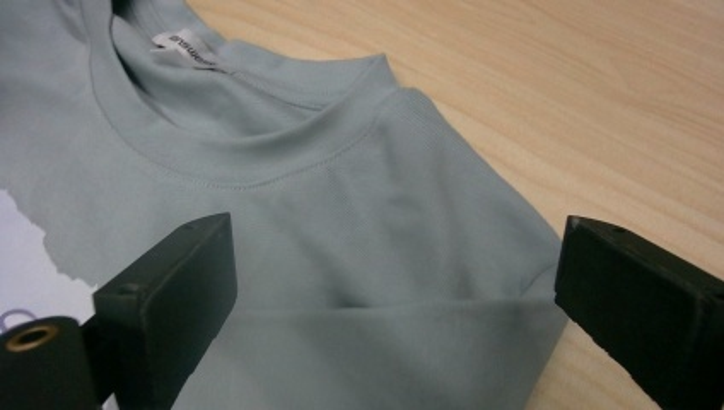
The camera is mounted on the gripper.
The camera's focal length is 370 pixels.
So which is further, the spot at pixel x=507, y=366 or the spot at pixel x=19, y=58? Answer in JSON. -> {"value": "spot at pixel x=19, y=58"}
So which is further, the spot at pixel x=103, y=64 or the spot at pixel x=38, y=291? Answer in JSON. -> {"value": "spot at pixel x=103, y=64"}
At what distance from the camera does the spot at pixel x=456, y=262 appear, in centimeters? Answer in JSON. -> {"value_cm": 13.5}
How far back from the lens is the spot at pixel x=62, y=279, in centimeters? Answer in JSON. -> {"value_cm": 14.0}
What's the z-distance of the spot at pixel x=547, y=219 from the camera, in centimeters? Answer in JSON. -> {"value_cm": 14.1}
